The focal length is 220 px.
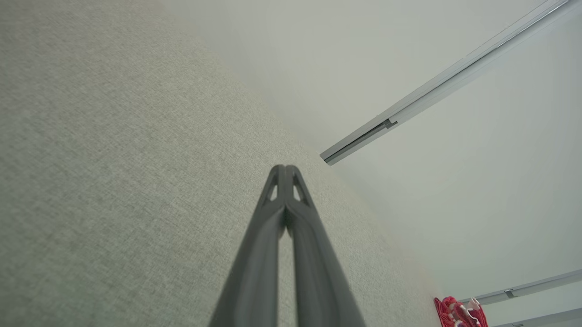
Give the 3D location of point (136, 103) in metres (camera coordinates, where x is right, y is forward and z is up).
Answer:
(-0.140, 0.198, 0.049)

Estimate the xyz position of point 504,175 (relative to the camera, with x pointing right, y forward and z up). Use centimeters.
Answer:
(71.3, 70.9, -6.1)

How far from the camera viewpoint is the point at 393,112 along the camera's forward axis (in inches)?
26.36

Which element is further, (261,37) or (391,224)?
(391,224)

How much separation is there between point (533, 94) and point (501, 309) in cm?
107.3

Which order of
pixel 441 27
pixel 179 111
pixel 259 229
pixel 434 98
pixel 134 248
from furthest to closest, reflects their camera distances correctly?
pixel 434 98 > pixel 441 27 > pixel 179 111 > pixel 134 248 > pixel 259 229

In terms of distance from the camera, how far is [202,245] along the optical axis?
173 mm

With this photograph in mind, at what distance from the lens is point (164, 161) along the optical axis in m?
0.19

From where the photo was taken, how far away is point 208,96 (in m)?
0.28

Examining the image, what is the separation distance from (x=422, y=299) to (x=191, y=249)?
0.48 m

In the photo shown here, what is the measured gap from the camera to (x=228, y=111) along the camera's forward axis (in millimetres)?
296

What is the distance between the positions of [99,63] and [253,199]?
0.19 m

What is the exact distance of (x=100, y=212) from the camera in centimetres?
13.7

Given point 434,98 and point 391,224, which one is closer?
point 434,98

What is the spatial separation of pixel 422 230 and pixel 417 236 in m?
0.04

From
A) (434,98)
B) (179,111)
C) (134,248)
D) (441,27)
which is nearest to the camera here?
(134,248)

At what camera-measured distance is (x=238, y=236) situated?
0.20 meters

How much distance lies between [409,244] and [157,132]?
1.06m

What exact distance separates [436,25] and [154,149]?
0.67m

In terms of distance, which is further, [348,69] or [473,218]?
[473,218]

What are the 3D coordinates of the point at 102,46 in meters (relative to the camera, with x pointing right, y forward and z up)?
(-0.181, 0.206, 0.108)

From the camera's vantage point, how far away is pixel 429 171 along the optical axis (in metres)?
0.75

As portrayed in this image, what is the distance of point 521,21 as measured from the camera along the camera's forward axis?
497 mm
